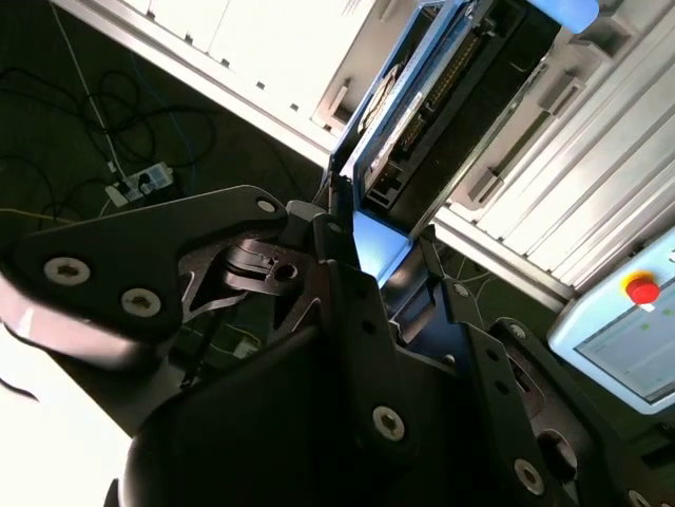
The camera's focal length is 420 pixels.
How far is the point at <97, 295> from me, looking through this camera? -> approximately 0.066 m
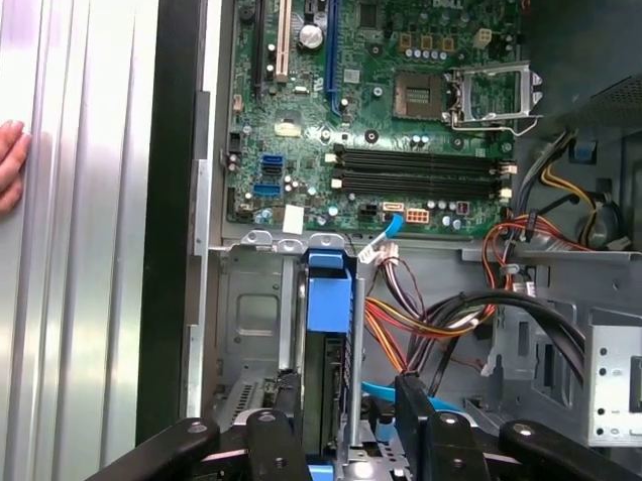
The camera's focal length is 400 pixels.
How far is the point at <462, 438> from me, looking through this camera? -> approximately 0.096 m
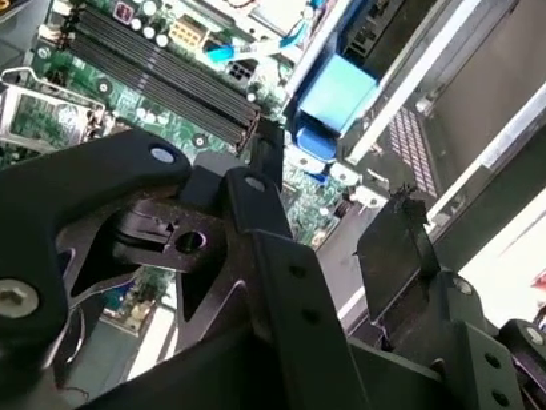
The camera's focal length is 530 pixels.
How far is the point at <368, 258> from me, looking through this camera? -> approximately 0.147 m
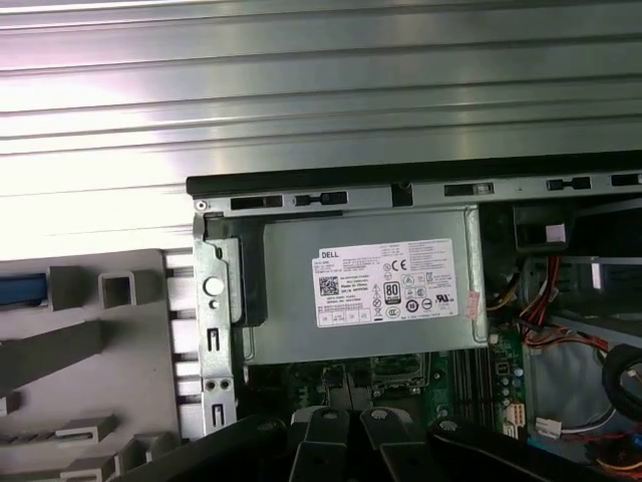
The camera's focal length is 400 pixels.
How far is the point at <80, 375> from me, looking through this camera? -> approximately 0.360 m
